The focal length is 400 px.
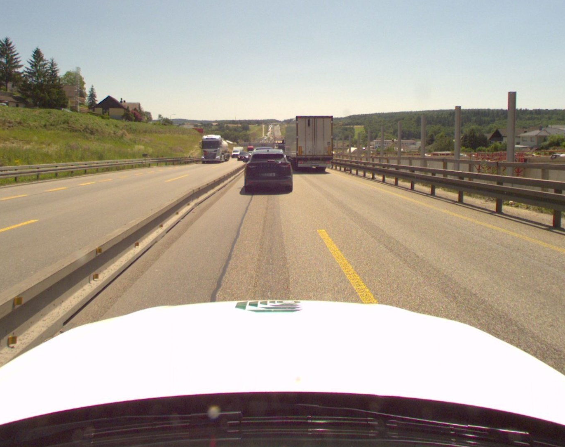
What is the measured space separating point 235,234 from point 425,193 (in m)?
9.10

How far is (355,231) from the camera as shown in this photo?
7.69m

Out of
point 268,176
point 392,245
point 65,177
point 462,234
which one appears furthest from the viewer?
point 65,177

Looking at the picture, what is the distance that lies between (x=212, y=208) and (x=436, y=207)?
235 inches

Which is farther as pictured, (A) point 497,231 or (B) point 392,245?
(A) point 497,231

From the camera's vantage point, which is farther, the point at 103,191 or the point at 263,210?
the point at 103,191

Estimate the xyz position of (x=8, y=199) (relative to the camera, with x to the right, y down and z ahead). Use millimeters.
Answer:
(-9581, -807, 13596)

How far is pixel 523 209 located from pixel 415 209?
2.72m

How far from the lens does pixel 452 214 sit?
387 inches

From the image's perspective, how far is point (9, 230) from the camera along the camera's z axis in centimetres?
801

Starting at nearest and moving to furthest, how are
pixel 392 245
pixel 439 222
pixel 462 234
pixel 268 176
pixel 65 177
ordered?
1. pixel 392 245
2. pixel 462 234
3. pixel 439 222
4. pixel 268 176
5. pixel 65 177

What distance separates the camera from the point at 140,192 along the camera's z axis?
1538 cm

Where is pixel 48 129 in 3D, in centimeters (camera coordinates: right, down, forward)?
(-4101, -1597, 6641)

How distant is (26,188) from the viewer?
1774 centimetres

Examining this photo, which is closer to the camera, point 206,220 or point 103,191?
point 206,220

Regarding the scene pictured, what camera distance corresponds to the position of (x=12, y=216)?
32.6 feet

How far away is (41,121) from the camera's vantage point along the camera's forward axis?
6771 cm

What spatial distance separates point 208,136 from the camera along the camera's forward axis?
5063 centimetres

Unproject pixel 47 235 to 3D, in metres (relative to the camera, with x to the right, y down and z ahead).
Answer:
(-4.43, 0.22, 7.47)

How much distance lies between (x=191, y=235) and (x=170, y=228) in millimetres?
788

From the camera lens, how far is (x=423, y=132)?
26893 millimetres

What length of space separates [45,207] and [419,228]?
33.0 ft

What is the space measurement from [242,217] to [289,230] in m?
1.82
